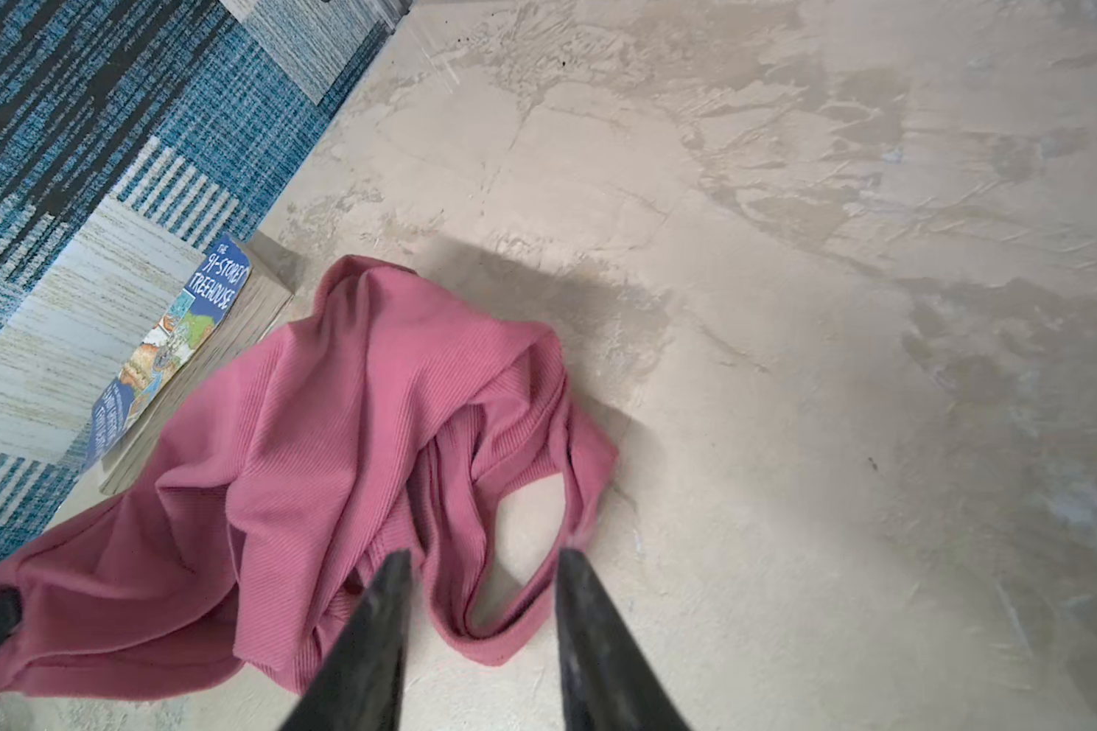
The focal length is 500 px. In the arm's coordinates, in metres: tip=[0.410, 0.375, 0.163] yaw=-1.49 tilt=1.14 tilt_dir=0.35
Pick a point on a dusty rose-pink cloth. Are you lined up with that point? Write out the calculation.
Dusty rose-pink cloth: at (356, 443)
Spot straight below the gripper: (654, 624)
Offset right in the picture ~ -0.101 m
Offset up in the picture ~ 0.064 m
Picture right, in the arm's axes = (cos(yaw), sin(yaw)) = (cos(-1.49), sin(-1.49)) = (0.081, -0.997)
Picture up, in the arm's axes = (-sin(yaw), cos(yaw)) = (0.997, 0.081)
Move = offset right * picture right + offset up * picture up = -0.101 * (0.081, -0.997) + 0.064 * (0.997, 0.081) = (0.056, 0.106) m
Target = tip + move = (0.410, 0.375) + (0.056, 0.106) = (0.466, 0.481) m
Length of the move = sqrt(0.056**2 + 0.106**2) = 0.120 m
Lined up (within 0.02 m)? 0.120 >= 0.02, so no
